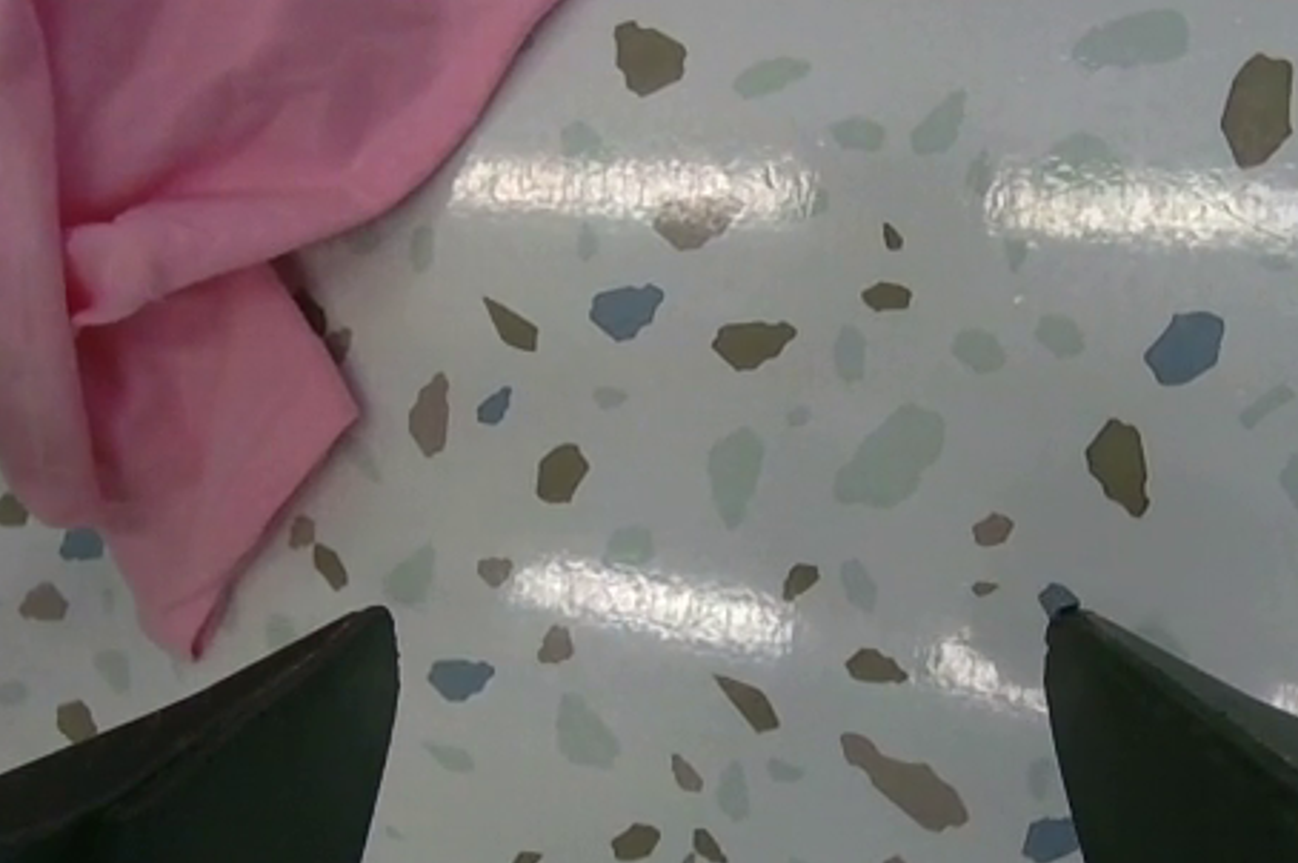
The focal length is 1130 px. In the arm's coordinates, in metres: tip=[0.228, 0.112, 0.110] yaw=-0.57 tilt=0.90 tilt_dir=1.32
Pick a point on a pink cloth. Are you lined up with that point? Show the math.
Pink cloth: at (144, 41)
Where the gripper would land if lowered straight down: (895, 565)
Gap right in the picture ≈ -0.154 m
Gap up in the picture ≈ 0.115 m
Picture right, in the arm's axes = (cos(yaw), sin(yaw)) = (cos(-0.57), sin(-0.57)) = (0.842, -0.540)
Picture up, in the arm's axes = (-sin(yaw), cos(yaw)) = (0.540, 0.842)
Move = gap right × picture right + gap up × picture up = -0.154 × (0.842, -0.540) + 0.115 × (0.540, 0.842) = (-0.068, 0.180) m
Target = tip + move = (0.228, 0.112) + (-0.068, 0.180) = (0.160, 0.292) m
Length of the move = √((-0.068)² + 0.180²) = 0.192 m
Lined up (within 0.02 m)? 0.192 ≥ 0.02, so no
